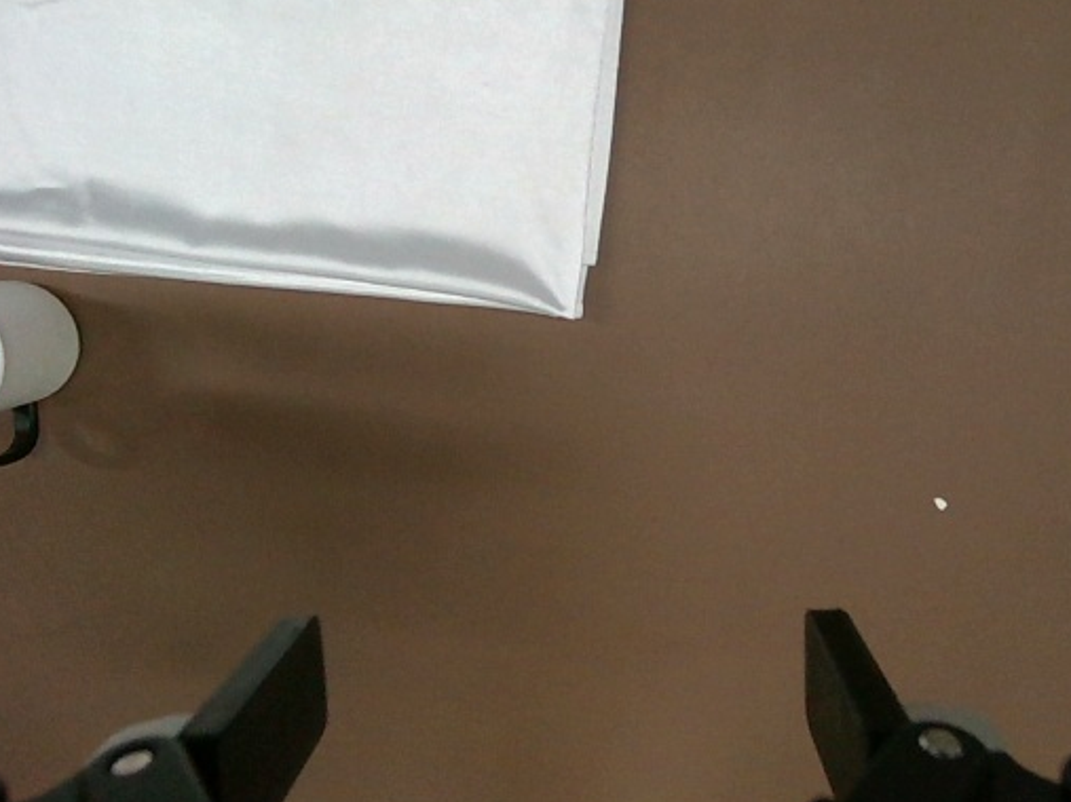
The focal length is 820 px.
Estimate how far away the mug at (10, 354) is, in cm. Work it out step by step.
True size: about 12.7 cm
Endpoints: (10, 281), (10, 463)
Size in pixels = 463 - 281 = 182 px
Depth = focal length * true size / size in pixels = 820 * 12.7 / 182 = 57.2 cm
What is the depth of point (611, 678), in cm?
60.1
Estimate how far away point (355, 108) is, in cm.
56.3
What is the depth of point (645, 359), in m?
0.584
